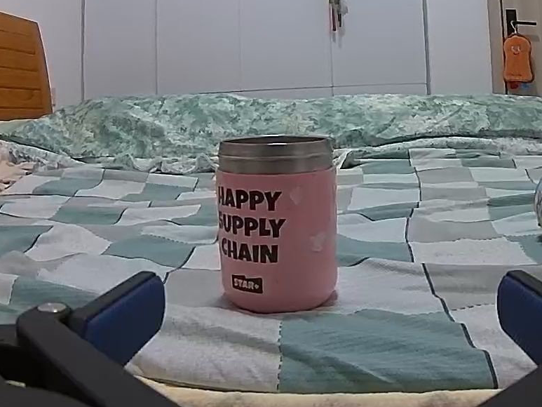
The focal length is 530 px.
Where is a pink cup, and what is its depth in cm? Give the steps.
Pixel: (278, 234)
Edges: (219, 226), (335, 222)
Size in pixels = sqrt((335 - 219)**2 + (226 - 222)**2) = 116 px
Real size ~ 7.9 cm
Depth = focal length * real size / size in pixels = 530 * 7.9 / 116 = 36.1 cm
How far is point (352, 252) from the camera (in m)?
0.481
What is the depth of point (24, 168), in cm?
105.9
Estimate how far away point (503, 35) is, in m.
2.381
